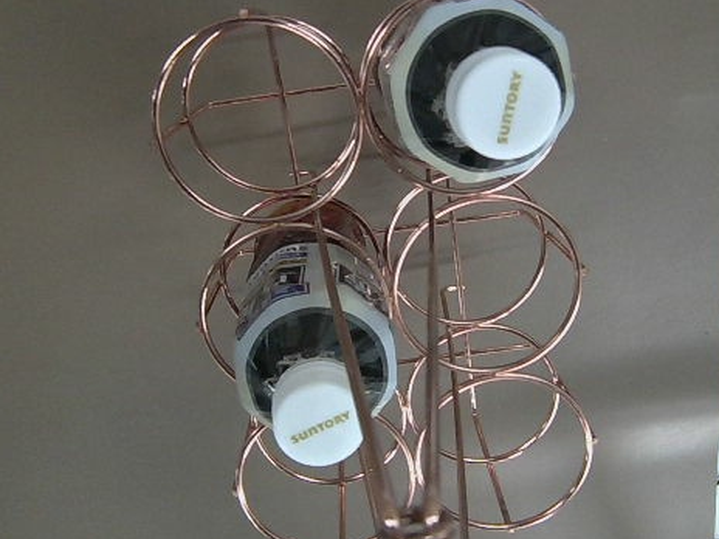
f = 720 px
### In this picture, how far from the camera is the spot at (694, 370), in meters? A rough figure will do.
0.54 meters

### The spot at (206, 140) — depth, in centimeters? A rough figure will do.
46 centimeters

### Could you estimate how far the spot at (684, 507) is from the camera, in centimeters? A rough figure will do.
60 centimeters

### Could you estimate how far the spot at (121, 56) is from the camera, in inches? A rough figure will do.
17 inches

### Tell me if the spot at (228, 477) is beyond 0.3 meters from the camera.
Yes

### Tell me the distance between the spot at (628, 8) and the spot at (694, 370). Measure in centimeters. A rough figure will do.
28 centimeters

